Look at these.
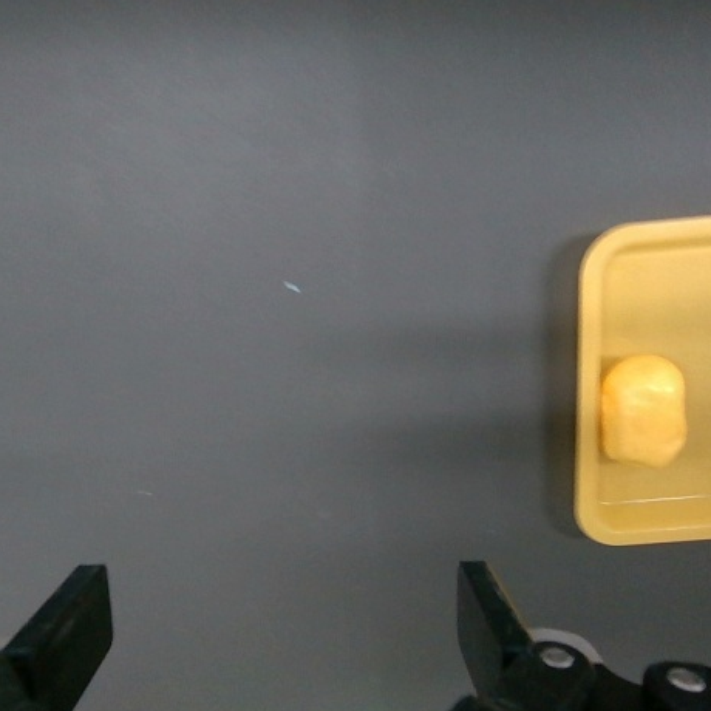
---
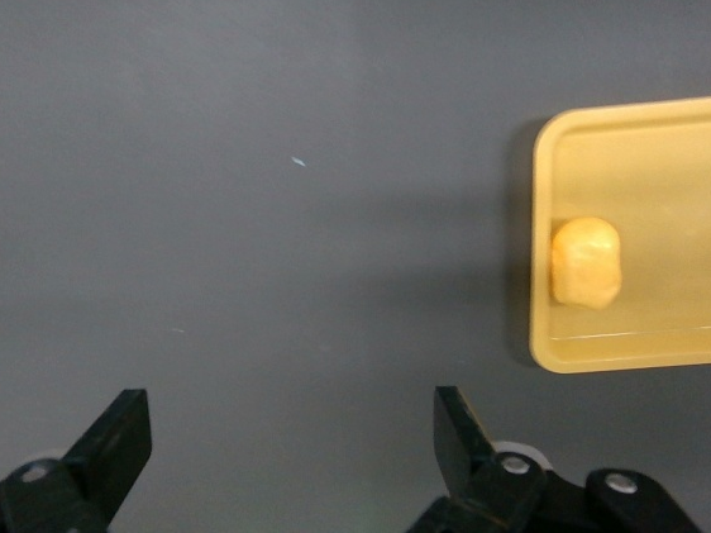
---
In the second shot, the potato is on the right.
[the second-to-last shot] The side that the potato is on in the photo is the right.
